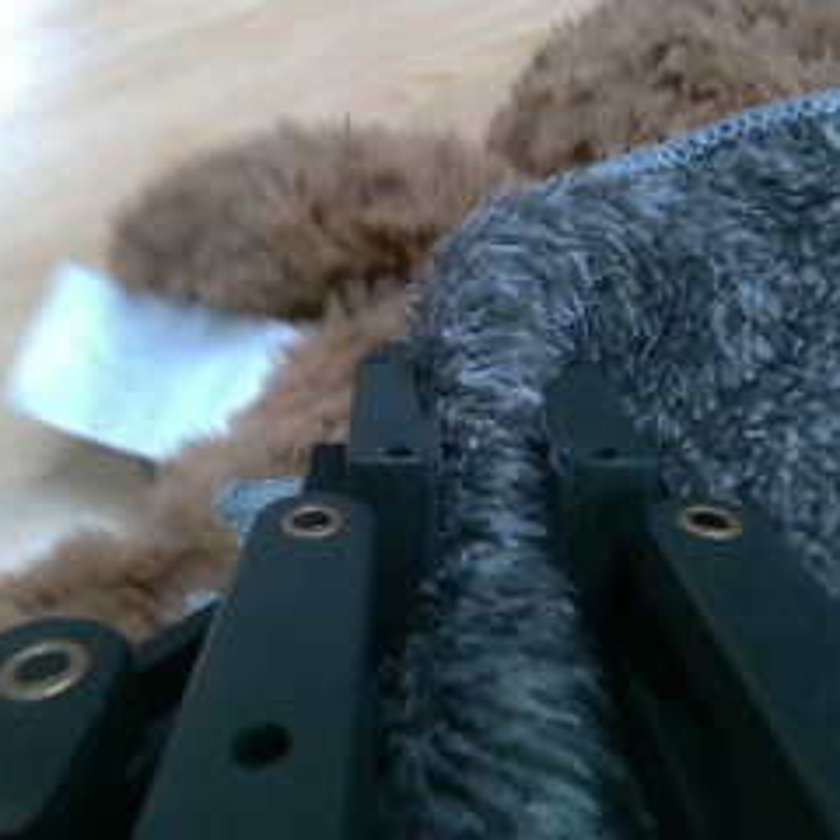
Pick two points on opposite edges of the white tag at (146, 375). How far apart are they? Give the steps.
Real size ~ 4.0 cm
Opposite edges: (125, 449), (168, 301)
Size in pixels = sqrt((168 - 125)**2 + (449 - 301)**2) = 154 px
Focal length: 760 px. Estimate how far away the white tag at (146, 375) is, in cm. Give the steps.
Depth = focal length * real size / size in pixels = 760 * 4.0 / 154 = 19.7 cm
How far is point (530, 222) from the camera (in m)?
0.122
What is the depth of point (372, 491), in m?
0.086
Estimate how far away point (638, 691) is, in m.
0.075
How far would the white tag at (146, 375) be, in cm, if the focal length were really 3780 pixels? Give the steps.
Depth = focal length * real size / size in pixels = 3780 * 4.0 / 154 = 98.2 cm
